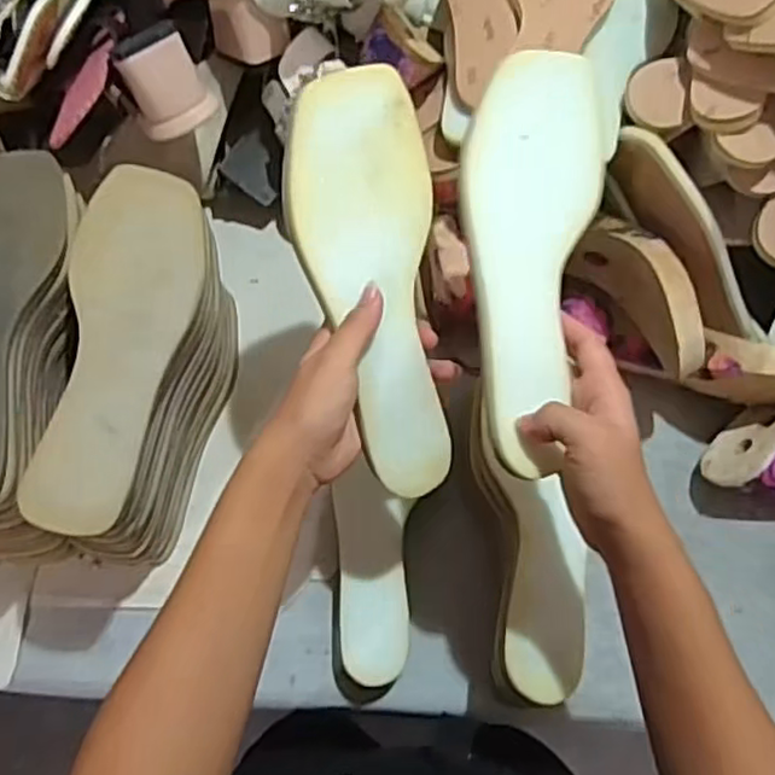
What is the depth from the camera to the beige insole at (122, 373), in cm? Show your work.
Opposite edges: (159, 169), (77, 537)
Actual size parallel to the image plane ≈ 23.4 cm
Apparent size = √((159 − 77)² + (537 − 169)²) = 377 px
Focal length ≈ 770 px
Depth = focal length × actual size ÷ apparent size = 770 × 23.4 ÷ 377 = 47.8 cm
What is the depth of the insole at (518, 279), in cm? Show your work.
Opposite edges: (550, 50), (513, 474)
Actual size parallel to the image plane ≈ 23.5 cm
Apparent size = √((550 − 513)² + (474 − 50)²) = 426 px
Depth = focal length × actual size ÷ apparent size = 770 × 23.5 ÷ 426 = 42.5 cm
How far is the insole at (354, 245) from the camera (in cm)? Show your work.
Opposite edges: (364, 65), (395, 496)
Actual size parallel to the image plane ≈ 24.8 cm
Apparent size = √((395 − 364)² + (496 − 65)²) = 432 px
Depth = focal length × actual size ÷ apparent size = 770 × 24.8 ÷ 432 = 44.2 cm
